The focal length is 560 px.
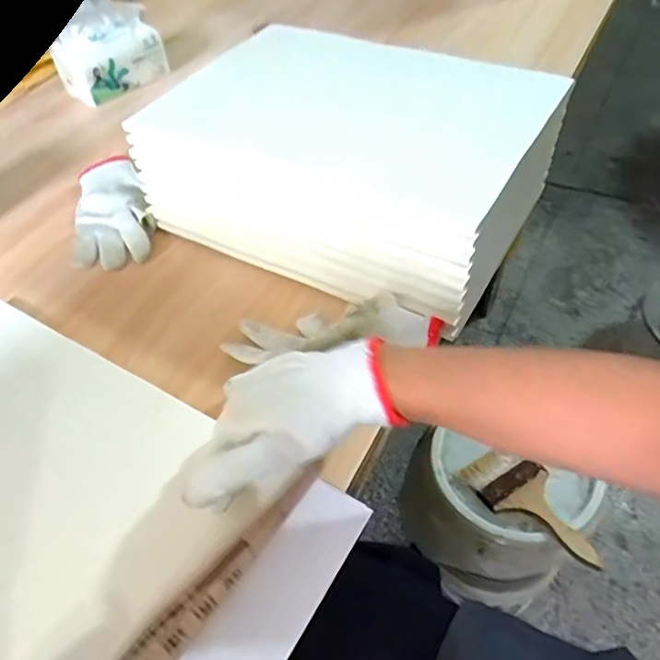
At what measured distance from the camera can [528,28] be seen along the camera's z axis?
1138mm

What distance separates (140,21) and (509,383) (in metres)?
0.827

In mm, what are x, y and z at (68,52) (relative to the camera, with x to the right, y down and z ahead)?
(-382, -407, 816)

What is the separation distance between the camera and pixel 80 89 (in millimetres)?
837

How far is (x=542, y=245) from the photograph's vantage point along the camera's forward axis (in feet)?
5.976

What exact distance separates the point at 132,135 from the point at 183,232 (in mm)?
110

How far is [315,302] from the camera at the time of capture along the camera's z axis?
0.560 m

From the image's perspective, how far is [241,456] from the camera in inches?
12.96

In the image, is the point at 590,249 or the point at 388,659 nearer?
the point at 388,659

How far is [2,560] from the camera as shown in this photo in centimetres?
42.2

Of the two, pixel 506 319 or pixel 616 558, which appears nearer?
pixel 616 558

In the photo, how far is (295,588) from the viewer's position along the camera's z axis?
397mm

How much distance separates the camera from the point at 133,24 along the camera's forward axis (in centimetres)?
84.8

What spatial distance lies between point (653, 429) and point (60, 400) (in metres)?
0.467

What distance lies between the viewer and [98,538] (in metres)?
0.433

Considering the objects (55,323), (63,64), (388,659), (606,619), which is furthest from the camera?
(606,619)

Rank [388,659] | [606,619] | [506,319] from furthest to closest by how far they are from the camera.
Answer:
[506,319] → [606,619] → [388,659]

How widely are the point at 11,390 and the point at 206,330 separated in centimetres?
18.5

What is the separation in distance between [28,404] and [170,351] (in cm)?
13.3

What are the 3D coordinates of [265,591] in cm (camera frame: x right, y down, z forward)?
(-4.6, 18.7, 39.9)

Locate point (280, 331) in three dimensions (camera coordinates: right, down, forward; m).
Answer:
(-0.047, 0.001, 0.533)

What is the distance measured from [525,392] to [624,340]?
1.382 meters

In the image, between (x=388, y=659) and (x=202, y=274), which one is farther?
(x=202, y=274)
